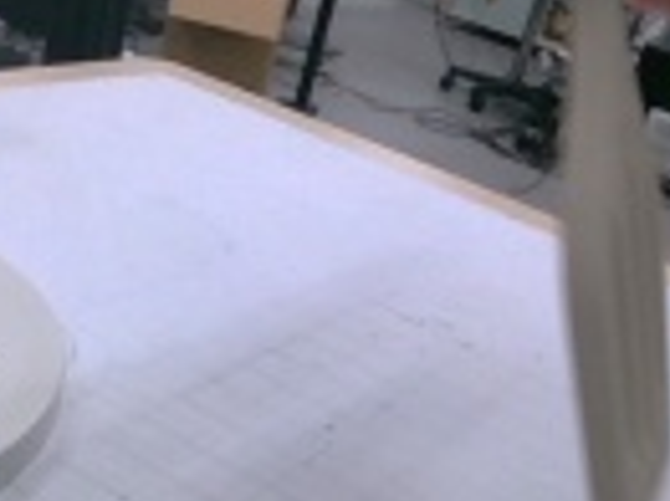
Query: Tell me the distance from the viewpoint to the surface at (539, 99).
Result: ~147.6 in
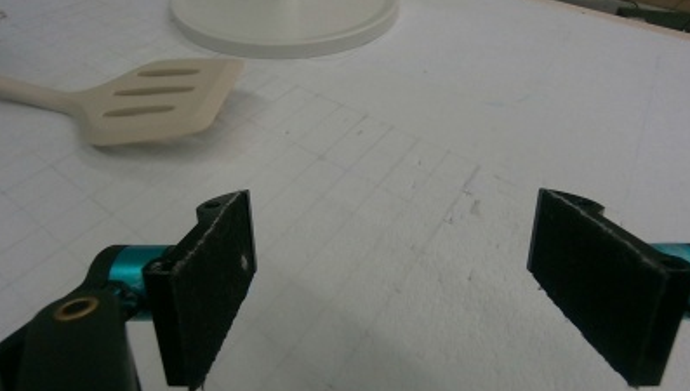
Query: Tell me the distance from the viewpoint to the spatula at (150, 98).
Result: ~9.7 in
